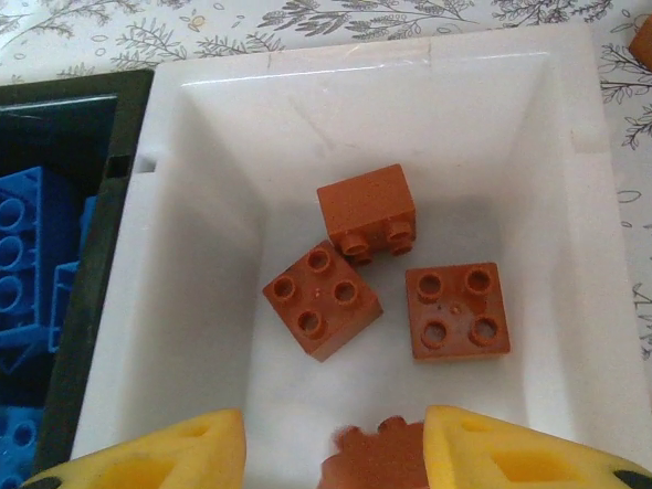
As viewed by the camera, the gripper fingers sit, relative to the white plastic tray at (489, 116), on the left.
Given the brown lego at (454, 303) and the blue lego at (6, 431), the object more distant from the gripper's fingertips is the blue lego.
The side of the image the brown-orange lego at (319, 297) must move toward to reach the blue lego at (6, 431) is the left.
